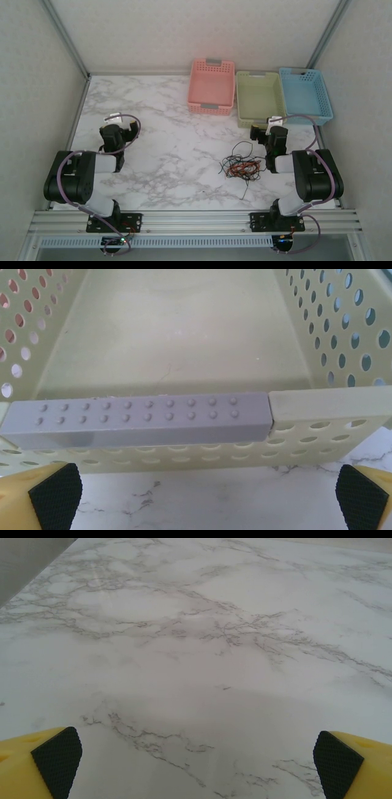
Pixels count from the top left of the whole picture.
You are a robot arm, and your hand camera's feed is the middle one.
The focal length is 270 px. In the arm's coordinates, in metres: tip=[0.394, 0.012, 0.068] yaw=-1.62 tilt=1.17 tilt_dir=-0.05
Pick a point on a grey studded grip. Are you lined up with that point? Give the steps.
Grey studded grip: at (136, 416)
Spot straight below the gripper: (210, 517)
Gap right in the picture ≈ -0.025 m
Gap up in the picture ≈ 0.014 m
Picture right, in the arm's axes = (cos(yaw), sin(yaw)) = (cos(-1.62), sin(-1.62)) = (-0.049, -0.999)
Picture up, in the arm's axes = (-sin(yaw), cos(yaw)) = (0.999, -0.049)
Move = gap right × picture right + gap up × picture up = -0.025 × (-0.049, -0.999) + 0.014 × (0.999, -0.049) = (0.015, 0.024) m
Goal = tip + move = (0.394, 0.012) + (0.015, 0.024) = (0.409, 0.036) m
Length of the move = √(0.015² + 0.024²) = 0.028 m
Lined up (within 0.02 m)? 0.028 ≥ 0.02, so no
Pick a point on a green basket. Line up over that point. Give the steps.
Green basket: at (173, 344)
Spot straight below the gripper: (210, 517)
Gap right in the picture ≈ -0.028 m
Gap up in the picture ≈ 0.120 m
Picture right, in the arm's axes = (cos(yaw), sin(yaw)) = (cos(-1.62), sin(-1.62)) = (-0.049, -0.999)
Picture up, in the arm's axes = (-sin(yaw), cos(yaw)) = (0.999, -0.049)
Move = gap right × picture right + gap up × picture up = -0.028 × (-0.049, -0.999) + 0.120 × (0.999, -0.049) = (0.121, 0.022) m
Goal = tip + move = (0.394, 0.012) + (0.121, 0.022) = (0.515, 0.034) m
Length of the move = √(0.121² + 0.022²) = 0.123 m
Lined up before moving (within 0.02 m)? 0.123 ≥ 0.02, so no
